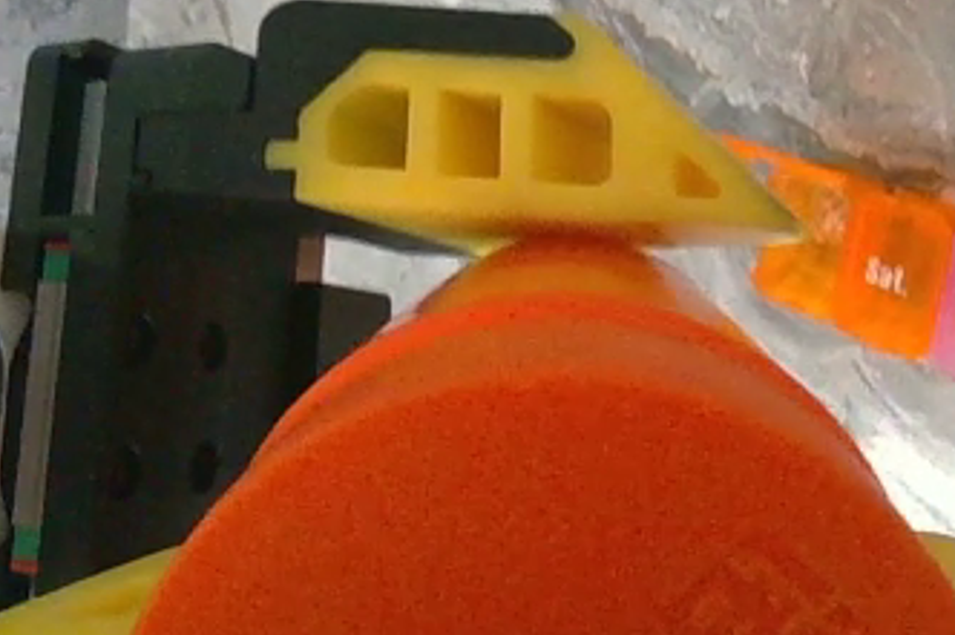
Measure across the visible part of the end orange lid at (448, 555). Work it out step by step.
True size: about 3.8 cm
Opposite edges: (179, 555), (924, 555)
Size in the image = 924 - 179 = 745 px
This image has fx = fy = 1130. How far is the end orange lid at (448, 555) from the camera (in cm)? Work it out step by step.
Depth = focal length * true size / size in the image = 1130 * 3.8 / 745 = 5.8 cm
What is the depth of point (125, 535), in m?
0.143
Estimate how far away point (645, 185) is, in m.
0.135
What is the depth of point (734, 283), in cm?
36.0
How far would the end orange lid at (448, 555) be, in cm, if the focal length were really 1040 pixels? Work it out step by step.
Depth = focal length * true size / size in the image = 1040 * 3.8 / 745 = 5.3 cm
